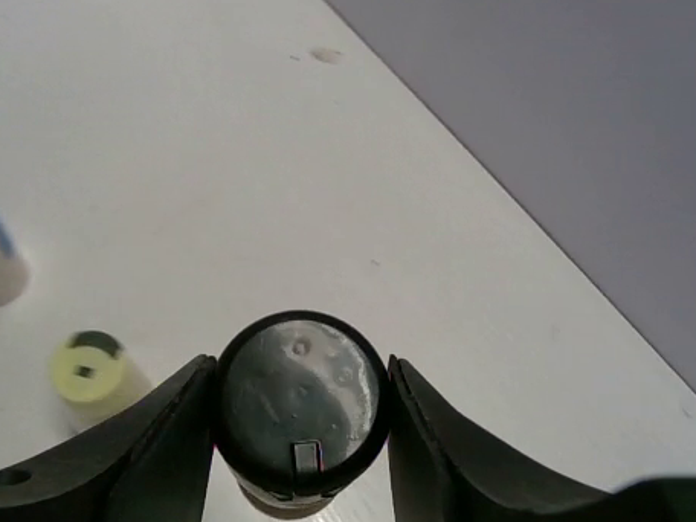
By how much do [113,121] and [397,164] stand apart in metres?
0.284

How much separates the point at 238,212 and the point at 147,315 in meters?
0.129

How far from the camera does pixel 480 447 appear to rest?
0.088 meters

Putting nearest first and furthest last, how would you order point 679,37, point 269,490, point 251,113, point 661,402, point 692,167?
point 269,490 → point 679,37 → point 692,167 → point 661,402 → point 251,113

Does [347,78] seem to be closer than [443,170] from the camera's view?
No

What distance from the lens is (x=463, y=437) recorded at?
0.093 metres

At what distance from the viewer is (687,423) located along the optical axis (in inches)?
20.53

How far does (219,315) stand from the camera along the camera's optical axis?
0.504 metres

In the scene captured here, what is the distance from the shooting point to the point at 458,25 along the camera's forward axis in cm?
57.6

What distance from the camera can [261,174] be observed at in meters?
0.584

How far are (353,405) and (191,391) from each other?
3.3cm

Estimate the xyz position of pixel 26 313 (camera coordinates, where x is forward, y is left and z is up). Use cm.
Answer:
(47.8, 26.4, -4.3)

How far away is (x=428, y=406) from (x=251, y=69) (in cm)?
60.2

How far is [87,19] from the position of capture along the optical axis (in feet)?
2.144

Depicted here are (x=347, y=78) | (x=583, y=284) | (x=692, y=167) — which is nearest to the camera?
(x=692, y=167)

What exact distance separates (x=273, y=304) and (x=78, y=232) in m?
0.185

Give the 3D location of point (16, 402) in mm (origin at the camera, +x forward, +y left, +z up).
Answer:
(441, 255, -108)

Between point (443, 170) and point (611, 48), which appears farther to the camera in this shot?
point (443, 170)

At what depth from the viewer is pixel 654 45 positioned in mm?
437

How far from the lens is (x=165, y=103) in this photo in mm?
610

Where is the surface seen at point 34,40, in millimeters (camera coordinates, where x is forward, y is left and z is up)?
(627, 328, 230)

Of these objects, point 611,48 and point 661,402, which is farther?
point 661,402
